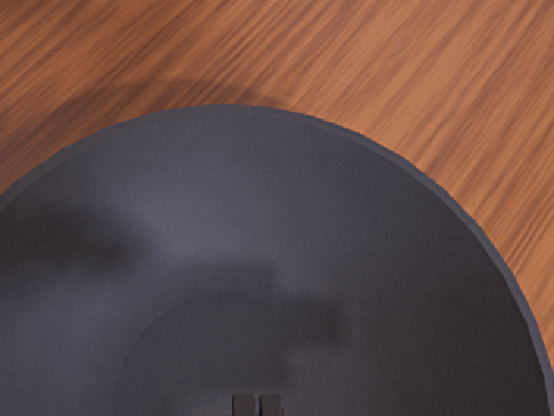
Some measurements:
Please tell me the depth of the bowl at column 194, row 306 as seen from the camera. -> 7.0 inches
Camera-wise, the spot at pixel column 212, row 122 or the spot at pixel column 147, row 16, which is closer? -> The spot at pixel column 212, row 122
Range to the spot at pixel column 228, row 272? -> 7.2 inches
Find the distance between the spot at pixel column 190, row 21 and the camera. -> 8.4 inches
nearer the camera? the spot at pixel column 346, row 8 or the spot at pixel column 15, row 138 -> The spot at pixel column 15, row 138
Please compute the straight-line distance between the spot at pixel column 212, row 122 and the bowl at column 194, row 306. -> 2.4 inches
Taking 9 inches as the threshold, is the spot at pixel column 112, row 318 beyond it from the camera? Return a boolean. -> False
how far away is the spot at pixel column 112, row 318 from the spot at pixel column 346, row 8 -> 6.0 inches
